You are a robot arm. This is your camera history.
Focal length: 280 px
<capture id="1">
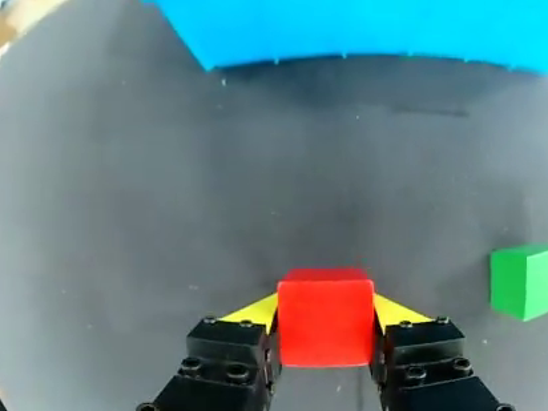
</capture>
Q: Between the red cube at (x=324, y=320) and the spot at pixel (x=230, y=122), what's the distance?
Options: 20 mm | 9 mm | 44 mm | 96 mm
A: 96 mm
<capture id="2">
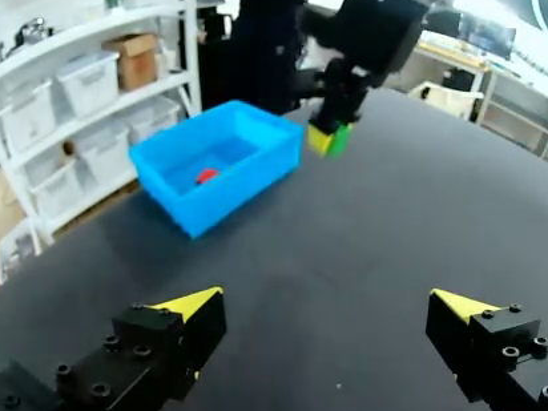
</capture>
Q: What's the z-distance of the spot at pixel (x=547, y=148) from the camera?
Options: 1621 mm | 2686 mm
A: 1621 mm
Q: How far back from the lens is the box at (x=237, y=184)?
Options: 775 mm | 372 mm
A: 372 mm
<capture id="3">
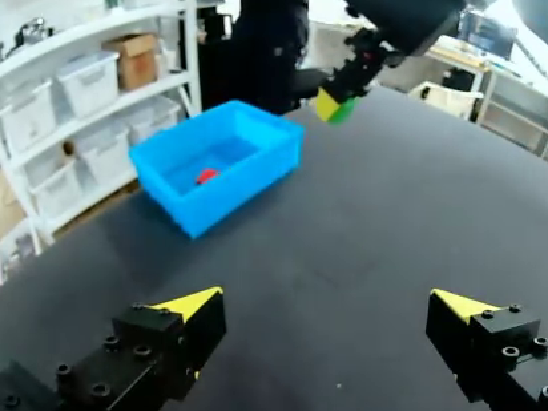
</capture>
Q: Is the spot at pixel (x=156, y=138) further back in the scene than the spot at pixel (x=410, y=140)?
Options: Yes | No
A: No
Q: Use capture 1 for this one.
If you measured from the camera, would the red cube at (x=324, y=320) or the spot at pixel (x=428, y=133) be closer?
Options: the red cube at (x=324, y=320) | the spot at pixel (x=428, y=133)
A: the red cube at (x=324, y=320)
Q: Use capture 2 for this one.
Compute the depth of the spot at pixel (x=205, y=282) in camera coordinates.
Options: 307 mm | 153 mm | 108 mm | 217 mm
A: 307 mm
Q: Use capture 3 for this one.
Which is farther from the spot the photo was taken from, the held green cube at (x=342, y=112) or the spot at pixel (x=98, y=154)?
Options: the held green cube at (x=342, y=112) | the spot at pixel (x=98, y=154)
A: the spot at pixel (x=98, y=154)
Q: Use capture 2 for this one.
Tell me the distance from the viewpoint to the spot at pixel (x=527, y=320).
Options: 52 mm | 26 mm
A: 52 mm
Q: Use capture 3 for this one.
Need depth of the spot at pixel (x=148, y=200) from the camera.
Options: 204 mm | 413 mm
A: 413 mm
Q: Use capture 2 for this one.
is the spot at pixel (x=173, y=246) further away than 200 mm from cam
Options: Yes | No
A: Yes
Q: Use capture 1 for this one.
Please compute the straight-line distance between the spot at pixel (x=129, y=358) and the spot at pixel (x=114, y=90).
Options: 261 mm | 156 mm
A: 156 mm
